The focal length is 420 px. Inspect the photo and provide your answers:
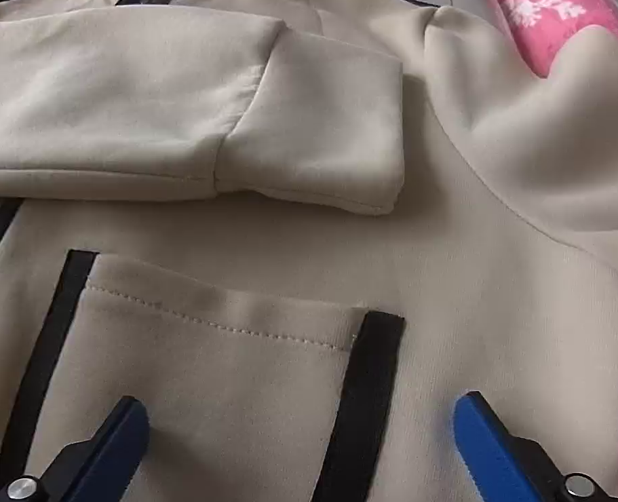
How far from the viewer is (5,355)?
4.53 inches

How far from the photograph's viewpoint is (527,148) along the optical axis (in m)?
0.155

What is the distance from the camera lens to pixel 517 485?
69mm

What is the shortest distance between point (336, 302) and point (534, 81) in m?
0.188

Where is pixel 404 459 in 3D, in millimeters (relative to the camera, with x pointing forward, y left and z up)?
(106, -28, -59)

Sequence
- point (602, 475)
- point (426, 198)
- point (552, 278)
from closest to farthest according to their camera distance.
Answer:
1. point (602, 475)
2. point (552, 278)
3. point (426, 198)

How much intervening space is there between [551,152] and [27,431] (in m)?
0.225

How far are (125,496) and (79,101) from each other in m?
0.172

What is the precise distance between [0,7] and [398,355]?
0.422m

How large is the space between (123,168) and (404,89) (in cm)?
13.3

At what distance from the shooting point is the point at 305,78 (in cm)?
17.4

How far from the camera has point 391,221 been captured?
0.484 feet

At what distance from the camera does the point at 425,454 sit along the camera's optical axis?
0.348 feet

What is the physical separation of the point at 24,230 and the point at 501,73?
0.806ft

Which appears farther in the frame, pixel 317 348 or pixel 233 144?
pixel 233 144

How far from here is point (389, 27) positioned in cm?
22.8

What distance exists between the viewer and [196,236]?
0.472 ft

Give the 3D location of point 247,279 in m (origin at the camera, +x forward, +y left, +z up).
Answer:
(0.136, 0.020, -0.009)

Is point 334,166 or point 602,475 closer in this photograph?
point 602,475

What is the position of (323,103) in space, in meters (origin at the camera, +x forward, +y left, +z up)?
(0.167, -0.006, 0.062)

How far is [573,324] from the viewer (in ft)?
0.376

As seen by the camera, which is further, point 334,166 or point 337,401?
point 334,166

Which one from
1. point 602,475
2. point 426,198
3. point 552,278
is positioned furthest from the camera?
point 426,198
